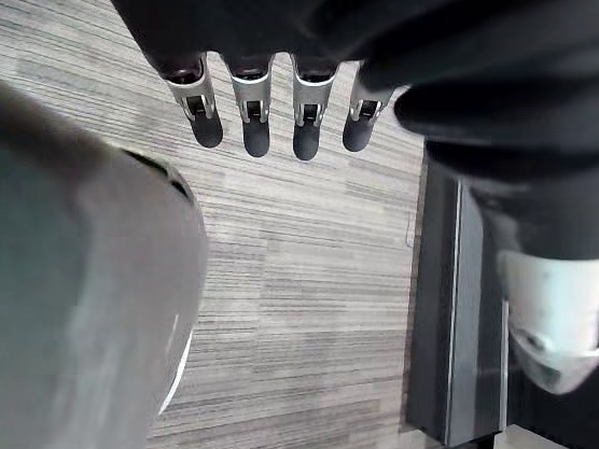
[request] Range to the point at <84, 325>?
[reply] Roughly 3.4 in.
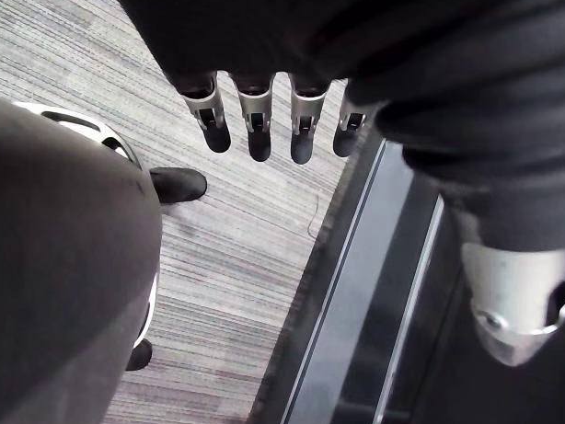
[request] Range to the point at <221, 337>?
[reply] Roughly 24.3 in.
